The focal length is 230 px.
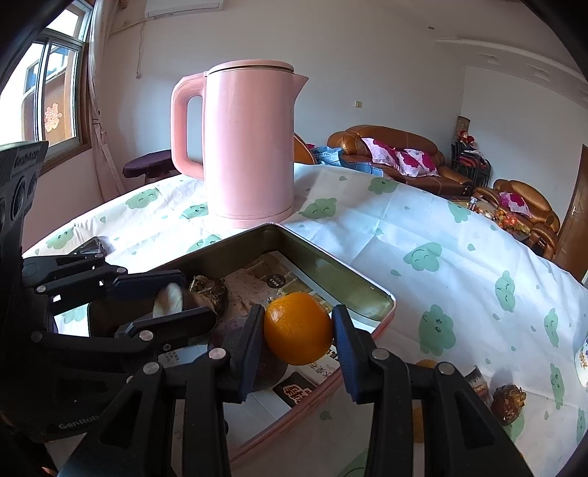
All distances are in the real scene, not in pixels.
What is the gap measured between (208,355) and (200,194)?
14.81 inches

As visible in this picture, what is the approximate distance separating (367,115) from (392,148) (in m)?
0.571

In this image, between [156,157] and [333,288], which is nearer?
[333,288]

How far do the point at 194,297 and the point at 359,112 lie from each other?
2986 mm

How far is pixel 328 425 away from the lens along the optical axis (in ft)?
0.379

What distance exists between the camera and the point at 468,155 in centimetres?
268.4

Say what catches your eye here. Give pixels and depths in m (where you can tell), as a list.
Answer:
- bench [441,235]: 0.281 m
- metal tray [352,282]: 0.181 m
- upright pink kettle [250,146]: 0.253 m
- dark brownish fruit [207,293]
- orange [298,328]: 0.103 m

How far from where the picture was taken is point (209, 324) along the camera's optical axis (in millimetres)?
122

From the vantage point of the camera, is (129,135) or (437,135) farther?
(437,135)

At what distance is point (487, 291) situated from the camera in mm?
220

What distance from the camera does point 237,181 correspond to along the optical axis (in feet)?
0.911

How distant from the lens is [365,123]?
247.4 centimetres

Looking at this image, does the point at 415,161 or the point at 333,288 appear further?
the point at 415,161

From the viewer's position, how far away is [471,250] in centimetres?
25.8

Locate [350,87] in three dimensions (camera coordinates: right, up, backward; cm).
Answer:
(65.3, 200.0, -213.3)

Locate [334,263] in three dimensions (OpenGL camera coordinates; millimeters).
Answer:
(32, -9, -189)

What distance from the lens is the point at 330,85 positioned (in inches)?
80.98

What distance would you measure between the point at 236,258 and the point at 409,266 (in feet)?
0.676
